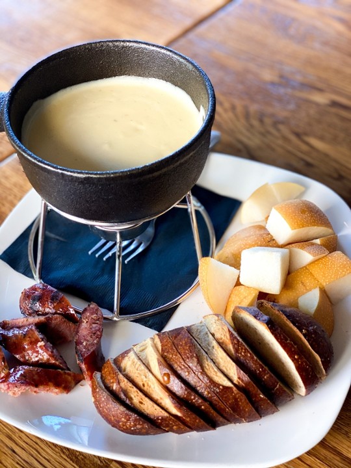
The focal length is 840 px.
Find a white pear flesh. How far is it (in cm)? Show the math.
Position in the image: (264, 268)
Edges: (240, 270), (288, 267)
Size in pixels = √((288 − 240)² + (270 − 267)²) = 48 px
Physical size ≈ 3.2 cm
Depth = focal length × physical size / size in pixels = 840 × 3.2 / 48 = 56.0 cm
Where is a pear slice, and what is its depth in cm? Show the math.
Position in the image: (298, 221)
Edges: (267, 221), (329, 222)
Size in pixels = √((329 − 267)² + (222 − 221)²) = 62 px
Physical size ≈ 4.4 cm
Depth = focal length × physical size / size in pixels = 840 × 4.4 / 62 = 59.6 cm
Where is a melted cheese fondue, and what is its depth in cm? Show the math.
Position in the image: (110, 124)
Edges: (22, 133), (203, 114)
Size in pixels = √((203 − 22)² + (133 − 114)²) = 182 px
Physical size ≈ 12.4 cm
Depth = focal length × physical size / size in pixels = 840 × 12.4 / 182 = 57.2 cm
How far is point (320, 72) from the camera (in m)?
0.777
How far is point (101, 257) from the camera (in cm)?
62.1
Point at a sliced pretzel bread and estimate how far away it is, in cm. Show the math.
Position in the image: (190, 375)
Edges: (155, 335), (232, 421)
Size in pixels = √((232 − 155)² + (421 − 335)²) = 115 px
Physical size ≈ 6.9 cm
Depth = focal length × physical size / size in pixels = 840 × 6.9 / 115 = 50.4 cm
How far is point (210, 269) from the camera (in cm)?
56.5
